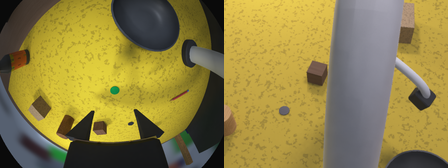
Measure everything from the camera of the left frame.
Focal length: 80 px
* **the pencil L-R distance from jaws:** Right 0.25 m.
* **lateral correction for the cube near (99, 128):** Left.
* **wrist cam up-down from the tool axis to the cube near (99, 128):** Down 0.12 m.
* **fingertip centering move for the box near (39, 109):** Left 0.25 m; down 0.05 m.
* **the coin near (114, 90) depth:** 0.19 m.
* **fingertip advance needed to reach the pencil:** 0.07 m.
